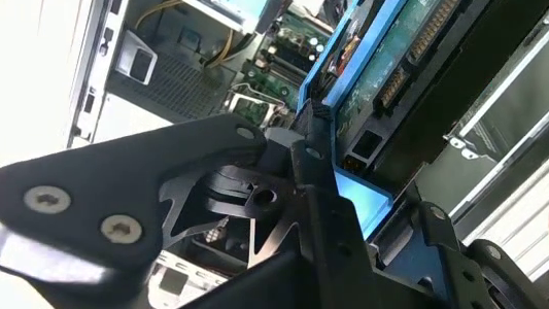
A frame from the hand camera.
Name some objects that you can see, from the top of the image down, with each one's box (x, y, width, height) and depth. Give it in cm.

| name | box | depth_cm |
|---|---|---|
| green circuit board | [270, 12, 60, 43] | 43.9 |
| green circuit board | [251, 68, 48, 43] | 47.5 |

